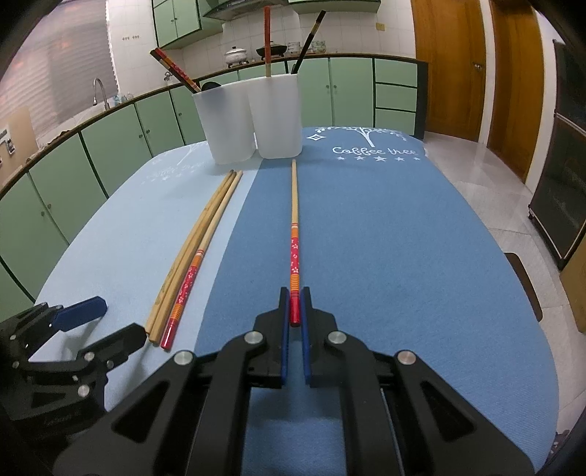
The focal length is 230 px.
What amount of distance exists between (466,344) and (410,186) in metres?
0.182

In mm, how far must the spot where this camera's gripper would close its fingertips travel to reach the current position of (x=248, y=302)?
34

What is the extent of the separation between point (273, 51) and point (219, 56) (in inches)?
33.02

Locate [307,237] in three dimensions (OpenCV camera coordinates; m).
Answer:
(0.011, -0.002, 0.183)

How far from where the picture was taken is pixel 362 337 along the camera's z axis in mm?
116

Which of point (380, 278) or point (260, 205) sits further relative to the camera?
point (260, 205)

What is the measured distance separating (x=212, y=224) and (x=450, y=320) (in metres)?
0.211

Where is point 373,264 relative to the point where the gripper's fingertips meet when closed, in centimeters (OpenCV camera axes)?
(5.6, -1.8, 2.6)

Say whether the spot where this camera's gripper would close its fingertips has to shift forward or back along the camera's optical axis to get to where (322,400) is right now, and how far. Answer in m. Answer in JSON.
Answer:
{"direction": "back", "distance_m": 0.037}

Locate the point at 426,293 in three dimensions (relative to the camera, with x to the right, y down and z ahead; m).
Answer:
(0.089, 0.037, 0.130)

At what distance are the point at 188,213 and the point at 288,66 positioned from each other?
1936 mm

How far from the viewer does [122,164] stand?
1.171 m

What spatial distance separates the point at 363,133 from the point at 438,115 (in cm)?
238.2

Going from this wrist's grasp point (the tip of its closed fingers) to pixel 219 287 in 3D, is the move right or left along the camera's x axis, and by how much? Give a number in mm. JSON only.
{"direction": "left", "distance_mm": 56}

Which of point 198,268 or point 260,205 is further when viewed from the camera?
point 260,205

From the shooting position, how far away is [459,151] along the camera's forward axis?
158.2cm

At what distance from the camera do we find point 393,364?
6.2 cm

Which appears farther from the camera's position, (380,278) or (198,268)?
(198,268)

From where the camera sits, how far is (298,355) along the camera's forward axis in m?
0.112

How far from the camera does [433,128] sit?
1.948 m

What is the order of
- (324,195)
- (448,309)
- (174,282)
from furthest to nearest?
(324,195)
(174,282)
(448,309)

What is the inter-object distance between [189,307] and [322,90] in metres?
2.002

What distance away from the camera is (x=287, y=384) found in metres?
0.101

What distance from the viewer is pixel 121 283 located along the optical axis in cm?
16.4

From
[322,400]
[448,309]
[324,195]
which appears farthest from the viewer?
[324,195]

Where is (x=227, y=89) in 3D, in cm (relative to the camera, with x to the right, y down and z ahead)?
(-8.8, -19.8, 23.7)

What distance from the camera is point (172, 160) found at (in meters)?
0.390
